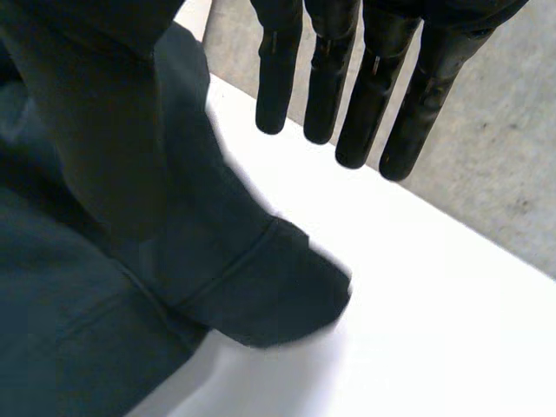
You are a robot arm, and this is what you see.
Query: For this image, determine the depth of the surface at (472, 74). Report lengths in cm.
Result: 53.5cm.
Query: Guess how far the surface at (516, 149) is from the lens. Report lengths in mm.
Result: 517mm.
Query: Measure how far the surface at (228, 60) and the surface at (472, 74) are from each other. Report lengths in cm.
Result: 54.0cm.
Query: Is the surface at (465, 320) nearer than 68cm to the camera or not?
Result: Yes.
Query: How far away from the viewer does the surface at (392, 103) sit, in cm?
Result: 61.7cm.
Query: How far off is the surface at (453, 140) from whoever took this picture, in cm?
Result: 56.8cm.
